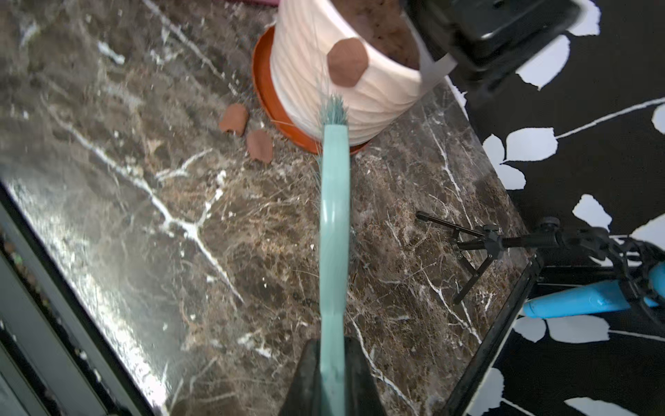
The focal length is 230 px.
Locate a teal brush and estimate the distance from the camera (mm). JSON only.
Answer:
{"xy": [334, 216], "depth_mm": 78}

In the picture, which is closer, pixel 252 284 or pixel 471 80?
pixel 471 80

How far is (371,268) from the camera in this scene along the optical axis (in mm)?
365

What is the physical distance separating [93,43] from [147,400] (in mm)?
371

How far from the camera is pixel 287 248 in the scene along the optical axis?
1.038ft

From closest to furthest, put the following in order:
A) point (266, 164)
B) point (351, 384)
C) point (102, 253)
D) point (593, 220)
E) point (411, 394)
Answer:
point (351, 384) → point (102, 253) → point (266, 164) → point (411, 394) → point (593, 220)

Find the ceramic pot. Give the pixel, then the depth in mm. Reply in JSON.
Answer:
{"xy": [306, 54], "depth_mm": 232}

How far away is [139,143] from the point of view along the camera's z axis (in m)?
0.269

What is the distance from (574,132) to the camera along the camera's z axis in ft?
1.456

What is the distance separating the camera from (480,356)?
17.25 inches

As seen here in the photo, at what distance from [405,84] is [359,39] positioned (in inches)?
2.33

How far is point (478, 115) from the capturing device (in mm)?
555

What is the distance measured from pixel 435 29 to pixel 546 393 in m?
0.563

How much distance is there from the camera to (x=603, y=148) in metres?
0.425

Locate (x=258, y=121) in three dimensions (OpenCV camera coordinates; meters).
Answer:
(-0.101, -0.123, 0.332)

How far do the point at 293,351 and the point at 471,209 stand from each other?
1.409 ft

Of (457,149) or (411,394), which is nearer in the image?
(411,394)

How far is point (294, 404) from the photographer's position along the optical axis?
6.1 cm

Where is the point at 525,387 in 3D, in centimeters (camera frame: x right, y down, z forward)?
(36.1, 29.6, 42.6)
